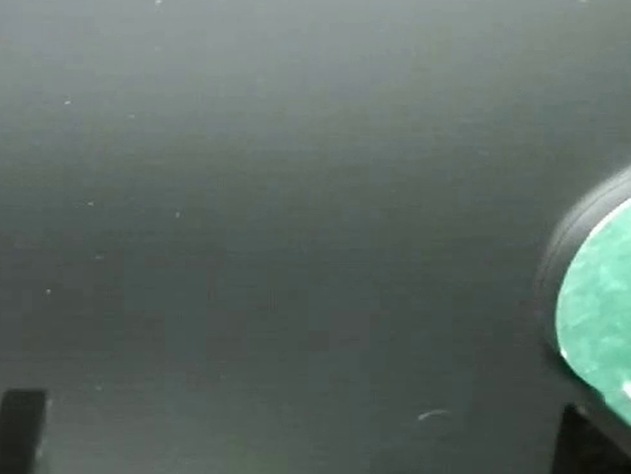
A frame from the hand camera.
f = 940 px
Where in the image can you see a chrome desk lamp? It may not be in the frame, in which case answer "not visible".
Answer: not visible
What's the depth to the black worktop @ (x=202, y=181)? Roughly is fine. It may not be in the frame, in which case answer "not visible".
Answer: 21 in
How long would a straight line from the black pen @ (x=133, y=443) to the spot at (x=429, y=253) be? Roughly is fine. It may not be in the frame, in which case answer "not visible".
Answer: not visible
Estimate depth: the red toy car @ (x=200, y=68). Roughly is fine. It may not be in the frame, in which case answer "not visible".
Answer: not visible
